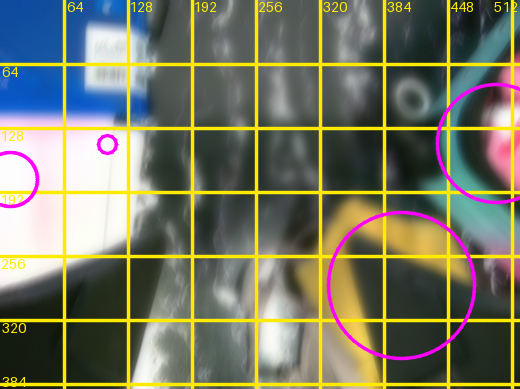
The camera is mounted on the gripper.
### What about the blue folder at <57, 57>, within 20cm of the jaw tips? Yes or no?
no

